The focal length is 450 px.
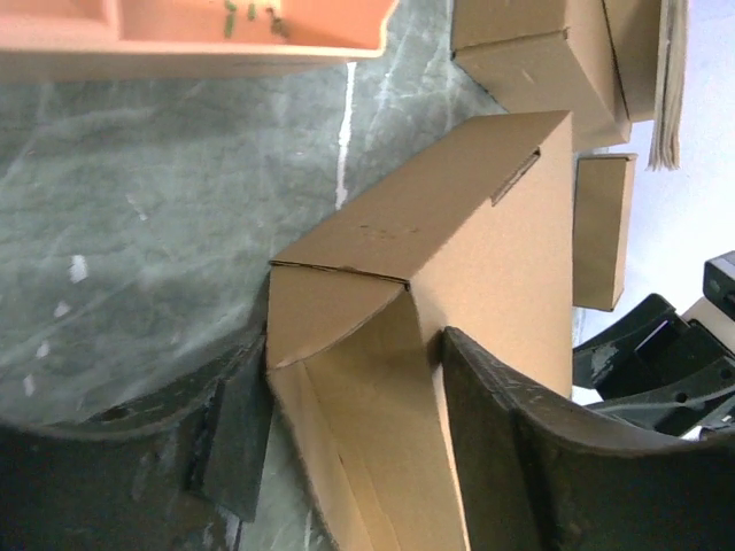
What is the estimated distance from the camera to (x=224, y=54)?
98 millimetres

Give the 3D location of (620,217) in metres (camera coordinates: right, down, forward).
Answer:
(0.287, -0.069, 0.504)

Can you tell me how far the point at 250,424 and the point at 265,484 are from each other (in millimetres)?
80

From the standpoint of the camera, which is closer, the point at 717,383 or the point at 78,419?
the point at 78,419

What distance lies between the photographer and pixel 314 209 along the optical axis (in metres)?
0.181

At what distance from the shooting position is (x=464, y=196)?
0.172 metres

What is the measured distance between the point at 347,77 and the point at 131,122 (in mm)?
96

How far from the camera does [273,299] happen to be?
0.495 feet

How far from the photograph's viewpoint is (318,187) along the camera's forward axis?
0.596 ft

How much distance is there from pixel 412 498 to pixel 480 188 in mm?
129

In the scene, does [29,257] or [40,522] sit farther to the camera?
[29,257]

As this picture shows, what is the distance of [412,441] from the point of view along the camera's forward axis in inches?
6.50

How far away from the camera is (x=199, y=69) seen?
11.5cm

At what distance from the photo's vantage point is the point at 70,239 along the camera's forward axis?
0.112 meters

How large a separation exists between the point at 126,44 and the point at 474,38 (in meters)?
0.210

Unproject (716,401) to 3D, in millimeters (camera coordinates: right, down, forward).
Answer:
(247, 87, 314)

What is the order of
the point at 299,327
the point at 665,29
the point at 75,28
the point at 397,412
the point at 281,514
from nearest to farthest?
the point at 75,28 → the point at 299,327 → the point at 397,412 → the point at 281,514 → the point at 665,29

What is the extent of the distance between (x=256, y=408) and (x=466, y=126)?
20.4 cm

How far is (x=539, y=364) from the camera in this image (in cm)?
25.3

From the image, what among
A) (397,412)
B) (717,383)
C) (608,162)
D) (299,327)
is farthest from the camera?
(608,162)

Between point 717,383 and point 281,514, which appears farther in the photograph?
point 717,383

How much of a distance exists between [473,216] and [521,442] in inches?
3.79

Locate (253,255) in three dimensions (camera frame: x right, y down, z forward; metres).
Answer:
(-0.040, -0.008, 0.160)
